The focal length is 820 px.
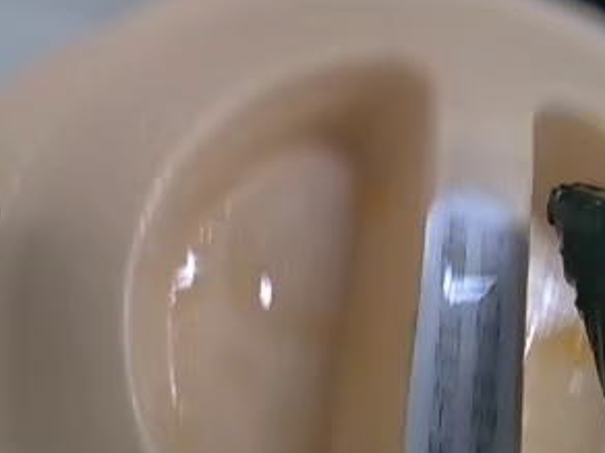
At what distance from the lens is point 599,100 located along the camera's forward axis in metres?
0.128

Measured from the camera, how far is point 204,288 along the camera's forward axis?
115 millimetres

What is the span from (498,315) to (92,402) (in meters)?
0.049

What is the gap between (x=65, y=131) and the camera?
105mm

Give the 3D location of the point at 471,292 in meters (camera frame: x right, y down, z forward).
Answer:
(0.020, 0.008, 0.102)

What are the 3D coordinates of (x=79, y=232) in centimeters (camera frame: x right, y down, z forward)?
(-2.8, 0.1, 10.0)

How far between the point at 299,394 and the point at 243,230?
0.024 meters

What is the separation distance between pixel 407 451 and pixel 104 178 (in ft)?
0.160

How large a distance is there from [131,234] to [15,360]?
0.067ft

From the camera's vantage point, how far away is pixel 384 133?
0.396ft

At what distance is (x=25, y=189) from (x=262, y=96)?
0.035 meters

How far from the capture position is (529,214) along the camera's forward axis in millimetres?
111

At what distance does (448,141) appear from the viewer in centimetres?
11.0

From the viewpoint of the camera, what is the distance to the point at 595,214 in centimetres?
9.6

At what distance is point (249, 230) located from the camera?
0.118 m

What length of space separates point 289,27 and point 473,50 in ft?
0.091

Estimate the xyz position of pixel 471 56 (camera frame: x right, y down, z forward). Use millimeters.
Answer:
(25, -25, 122)

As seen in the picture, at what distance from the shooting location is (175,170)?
10.6cm
